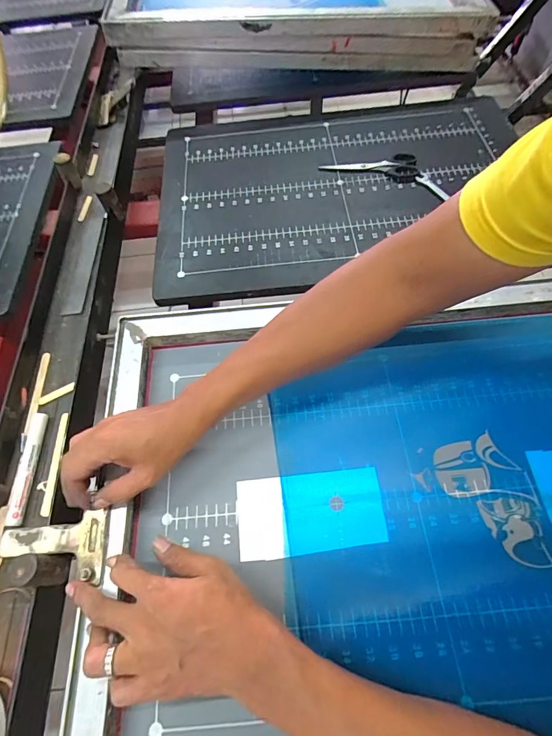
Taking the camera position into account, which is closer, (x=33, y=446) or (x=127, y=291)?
(x=33, y=446)

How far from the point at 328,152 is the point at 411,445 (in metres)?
0.514

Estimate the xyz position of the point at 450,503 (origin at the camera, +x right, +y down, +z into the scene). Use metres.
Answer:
(0.171, 0.132, 0.374)

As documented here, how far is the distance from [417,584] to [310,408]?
194mm

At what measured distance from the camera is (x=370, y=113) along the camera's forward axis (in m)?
0.698

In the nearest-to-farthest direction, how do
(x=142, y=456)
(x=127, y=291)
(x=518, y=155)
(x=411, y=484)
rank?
(x=518, y=155) → (x=142, y=456) → (x=411, y=484) → (x=127, y=291)

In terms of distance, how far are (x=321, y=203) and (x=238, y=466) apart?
0.424m

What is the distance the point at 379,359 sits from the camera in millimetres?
448

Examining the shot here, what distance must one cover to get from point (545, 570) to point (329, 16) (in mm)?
887

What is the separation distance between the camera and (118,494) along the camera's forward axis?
0.347m

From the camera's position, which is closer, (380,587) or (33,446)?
(380,587)

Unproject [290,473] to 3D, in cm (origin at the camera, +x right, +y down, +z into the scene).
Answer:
(1.5, 10.9, 39.6)

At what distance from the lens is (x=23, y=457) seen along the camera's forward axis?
41.0cm

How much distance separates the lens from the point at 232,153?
663 millimetres

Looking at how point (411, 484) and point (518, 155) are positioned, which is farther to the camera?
point (411, 484)

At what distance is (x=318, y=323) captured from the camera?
1.113 ft

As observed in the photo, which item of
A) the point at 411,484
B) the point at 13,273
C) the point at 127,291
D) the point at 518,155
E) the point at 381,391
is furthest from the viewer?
the point at 127,291

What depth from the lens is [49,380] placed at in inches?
18.55

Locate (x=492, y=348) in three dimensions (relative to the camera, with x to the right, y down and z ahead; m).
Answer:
(0.259, -0.023, 0.456)

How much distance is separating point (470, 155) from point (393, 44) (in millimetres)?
269

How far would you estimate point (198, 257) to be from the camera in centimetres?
55.4

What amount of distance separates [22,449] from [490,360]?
1.774 ft

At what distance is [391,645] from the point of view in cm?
32.3
